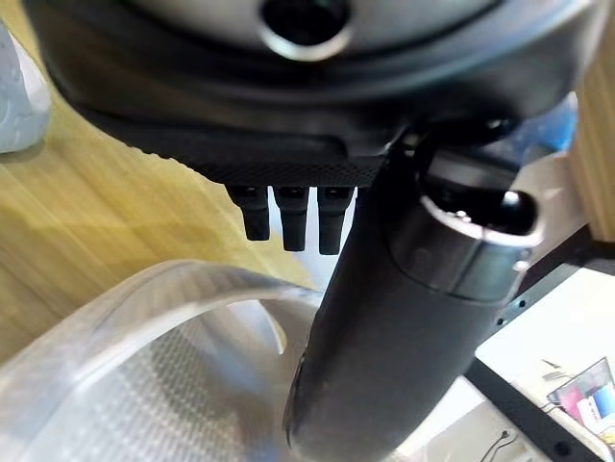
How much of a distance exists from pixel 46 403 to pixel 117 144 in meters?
0.159

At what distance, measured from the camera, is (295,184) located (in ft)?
0.256

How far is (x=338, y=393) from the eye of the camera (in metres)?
0.087

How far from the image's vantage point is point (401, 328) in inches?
2.65

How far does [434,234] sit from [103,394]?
0.168m

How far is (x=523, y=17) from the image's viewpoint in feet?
0.120

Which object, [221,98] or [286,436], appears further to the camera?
[286,436]

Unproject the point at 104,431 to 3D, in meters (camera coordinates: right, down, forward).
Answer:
(-0.101, 0.088, 0.135)

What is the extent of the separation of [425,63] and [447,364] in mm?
65

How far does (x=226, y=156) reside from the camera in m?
0.064

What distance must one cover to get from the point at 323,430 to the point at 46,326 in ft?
0.453

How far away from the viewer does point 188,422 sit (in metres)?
0.165

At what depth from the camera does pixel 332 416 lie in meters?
0.092

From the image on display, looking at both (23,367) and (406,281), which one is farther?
(23,367)

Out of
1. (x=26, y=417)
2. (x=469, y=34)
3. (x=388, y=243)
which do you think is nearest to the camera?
(x=469, y=34)

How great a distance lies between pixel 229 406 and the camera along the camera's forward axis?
18.7cm

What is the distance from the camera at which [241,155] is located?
0.205 ft

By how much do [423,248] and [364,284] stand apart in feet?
0.055

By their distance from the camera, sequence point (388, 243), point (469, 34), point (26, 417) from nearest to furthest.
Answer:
point (469, 34)
point (388, 243)
point (26, 417)

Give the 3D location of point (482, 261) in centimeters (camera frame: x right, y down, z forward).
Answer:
(3.0, 0.4, 5.5)

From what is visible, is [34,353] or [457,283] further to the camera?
[34,353]

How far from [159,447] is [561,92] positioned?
212 mm

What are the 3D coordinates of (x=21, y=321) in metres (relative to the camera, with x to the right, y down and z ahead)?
(-0.136, 0.036, 0.130)
